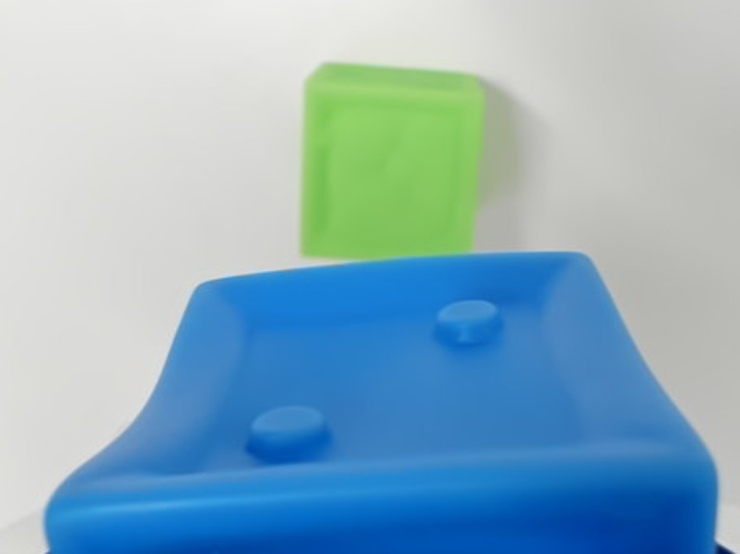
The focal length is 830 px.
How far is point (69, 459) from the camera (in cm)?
33.5
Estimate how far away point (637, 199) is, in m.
0.305
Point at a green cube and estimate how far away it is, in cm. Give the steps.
Pixel: (393, 137)
Edge pixels: (305, 159), (478, 165)
Apparent span = √((478 - 305)² + (165 - 159)²) = 173 px
True span ≈ 5.2 cm
Distance = focal length × true span / apparent span = 830 × 5.2 / 173 = 24.9 cm
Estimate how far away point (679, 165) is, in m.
0.301
